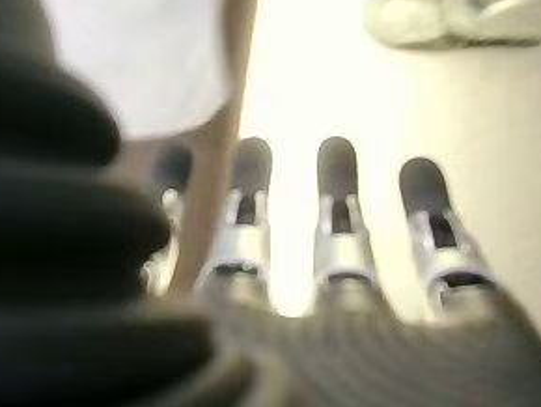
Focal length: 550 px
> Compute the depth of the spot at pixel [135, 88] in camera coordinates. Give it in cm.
32.3 cm
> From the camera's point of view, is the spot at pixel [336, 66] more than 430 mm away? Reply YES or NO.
YES
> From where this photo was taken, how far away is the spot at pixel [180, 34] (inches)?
12.4 in
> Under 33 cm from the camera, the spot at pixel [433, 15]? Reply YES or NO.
NO
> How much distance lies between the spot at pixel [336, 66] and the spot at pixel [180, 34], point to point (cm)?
28.0 cm
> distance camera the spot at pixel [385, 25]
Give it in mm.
535 mm
